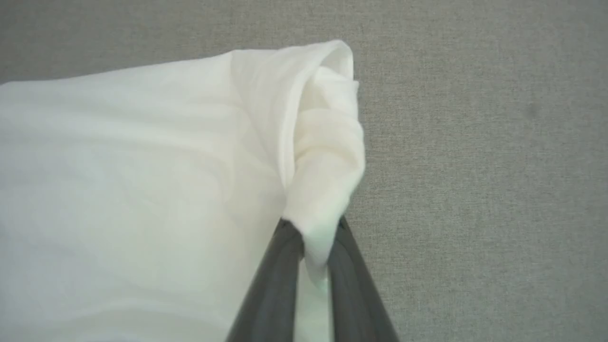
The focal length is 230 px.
[request] How much distance separates the camera from the garment located at column 142, row 190?
1: 350 millimeters
2: 76 millimeters
3: 163 millimeters
4: 35 millimeters
[reply] 3
[request] Check: pixel column 547, row 280 nearer than 93 millimeters to camera?
1: No
2: Yes
[reply] 1
[request] Please report the distance between the lens and pixel column 442, row 104.
1: 159 millimeters
2: 99 millimeters
[reply] 1
[request] what is distance between the garment located at column 142, row 190 and pixel column 179, row 136
1: 47 millimeters
2: 23 millimeters
[reply] 1
[request] Is pixel column 448, row 117 out past 120 millimeters from the camera?
1: No
2: Yes
[reply] 2
[request] Report the point-to-point distance between pixel column 448, row 117 and pixel column 547, row 280.
1: 194 millimeters
2: 129 millimeters
[reply] 2
[request] Tell me the distance between the camera and pixel column 179, row 136.
1: 162 millimeters
2: 115 millimeters
[reply] 1
